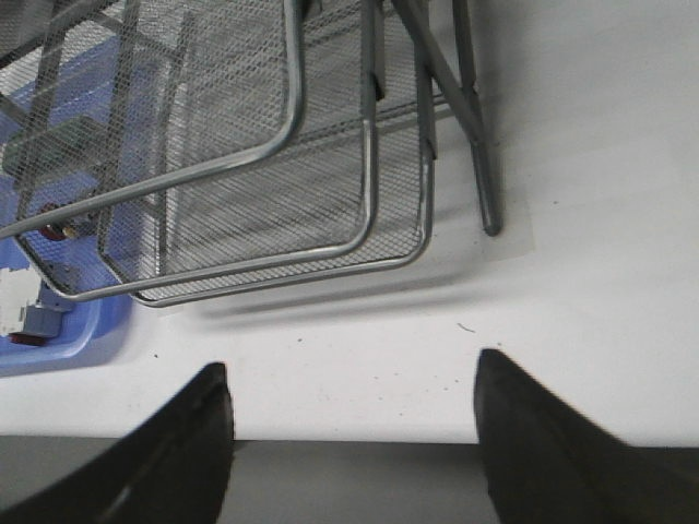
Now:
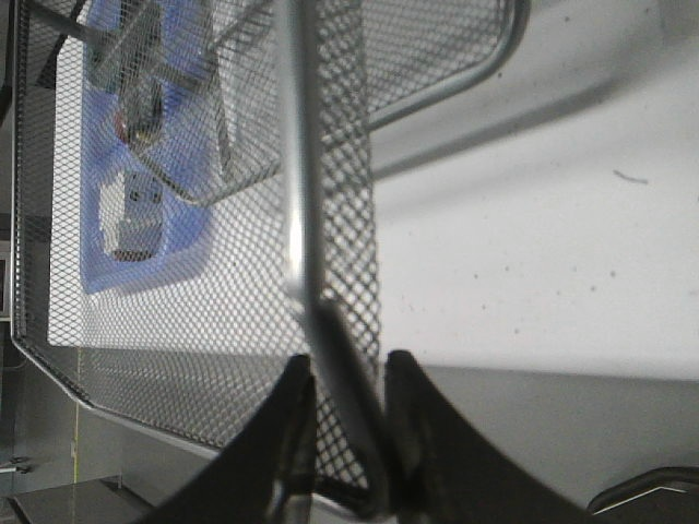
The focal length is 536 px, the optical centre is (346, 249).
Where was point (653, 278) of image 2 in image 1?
hidden
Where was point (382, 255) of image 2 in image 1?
[307, 358]
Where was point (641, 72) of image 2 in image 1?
[473, 272]
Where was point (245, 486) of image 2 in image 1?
on the gripper
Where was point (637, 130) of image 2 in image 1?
[470, 302]
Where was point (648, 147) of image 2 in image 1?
[475, 312]
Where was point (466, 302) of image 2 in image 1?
[367, 394]
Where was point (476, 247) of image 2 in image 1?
[376, 358]
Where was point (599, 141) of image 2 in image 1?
[451, 304]
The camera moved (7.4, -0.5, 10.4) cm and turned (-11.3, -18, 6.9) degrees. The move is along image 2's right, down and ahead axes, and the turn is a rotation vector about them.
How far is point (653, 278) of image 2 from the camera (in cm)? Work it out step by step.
Match in image 1: hidden, so can't triangulate
Estimated depth ≈ 15.8 cm
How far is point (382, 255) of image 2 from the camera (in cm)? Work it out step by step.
Match in image 1: (307, 358)
Lens distortion: small
Corrected for the turn = (307, 358) rotated by (11.3, 18, -6.9) degrees = (484, 245)
Disparity in x = 484 - 382 = 102 px
Pixels from centre = 484 - 346 = 138 px
Depth = (focal length · move right - pixels from centre · move ahead) / disparity = (536 · 7.4 - 138 · 10.4) / 102 = (3966.4 - 1435.2) / 102 = 2531.2 / 102 = 24.8 cm
